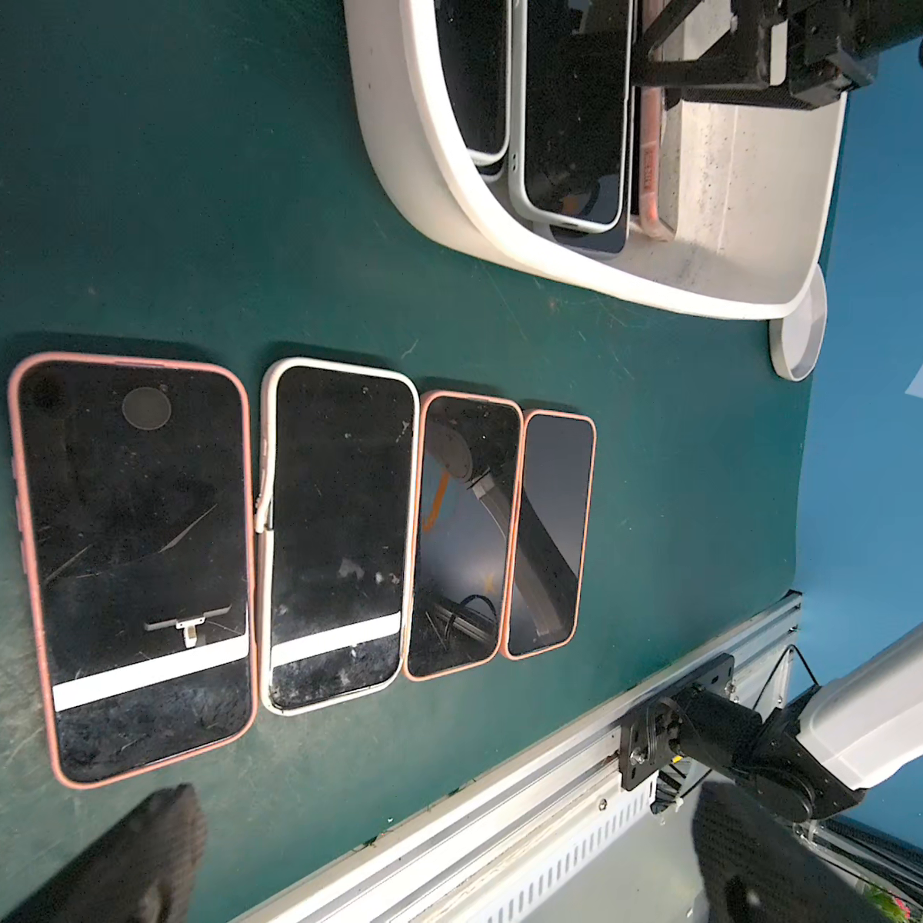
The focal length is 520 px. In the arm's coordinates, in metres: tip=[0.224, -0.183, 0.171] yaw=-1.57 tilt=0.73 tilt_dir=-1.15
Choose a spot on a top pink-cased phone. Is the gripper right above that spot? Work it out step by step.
Top pink-cased phone: at (533, 414)
Where the gripper would land: (216, 563)
Offset right in the picture: about 0.186 m
Offset up in the picture: about 0.049 m
Picture right, in the arm's axes = (cos(yaw), sin(yaw)) = (cos(-1.57), sin(-1.57)) = (0.001, -1.000)
Picture up, in the arm's axes = (-sin(yaw), cos(yaw)) = (1.000, 0.001)
Move = offset right * picture right + offset up * picture up = 0.186 * (0.001, -1.000) + 0.049 * (1.000, 0.001) = (0.049, -0.186) m
Goal = tip + move = (0.224, -0.183) + (0.049, -0.186) = (0.273, -0.369) m
Length of the move = sqrt(0.049^2 + (-0.186)^2) = 0.192 m
Lined up (within 0.02 m)? 0.192 >= 0.02, so no
